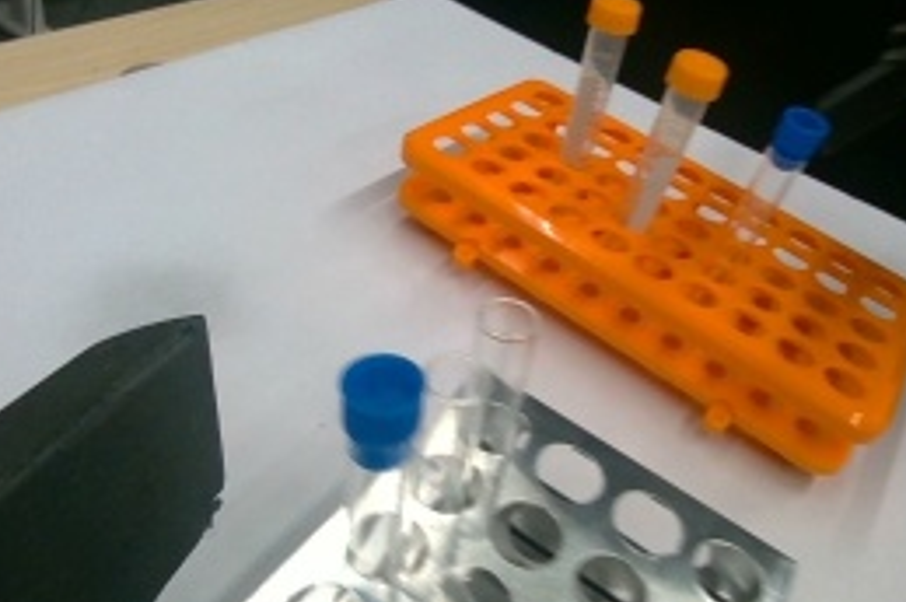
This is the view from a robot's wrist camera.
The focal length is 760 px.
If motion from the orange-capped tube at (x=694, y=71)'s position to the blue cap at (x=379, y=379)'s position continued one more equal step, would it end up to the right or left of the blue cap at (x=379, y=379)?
left

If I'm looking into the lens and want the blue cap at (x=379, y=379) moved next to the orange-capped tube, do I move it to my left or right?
left

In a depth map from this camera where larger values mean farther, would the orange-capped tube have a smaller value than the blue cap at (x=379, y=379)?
no

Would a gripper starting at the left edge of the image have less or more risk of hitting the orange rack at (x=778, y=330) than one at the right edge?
less

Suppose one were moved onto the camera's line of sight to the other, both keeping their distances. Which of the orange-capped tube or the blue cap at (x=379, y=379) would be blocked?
the orange-capped tube

